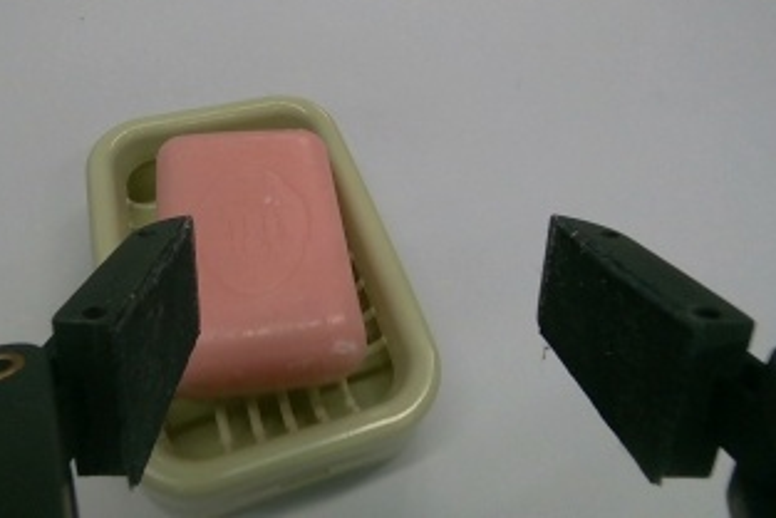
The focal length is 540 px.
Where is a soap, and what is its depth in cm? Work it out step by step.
Pixel: (244, 179)
Endpoints: (245, 133), (275, 389)
Apparent size = √((275 - 245)² + (389 - 133)²) = 258 px
True size ≈ 7.7 cm
Depth = focal length × true size / apparent size = 540 × 7.7 / 258 = 16.1 cm
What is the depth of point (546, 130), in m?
0.241
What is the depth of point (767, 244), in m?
0.212
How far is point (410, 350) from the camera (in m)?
0.149
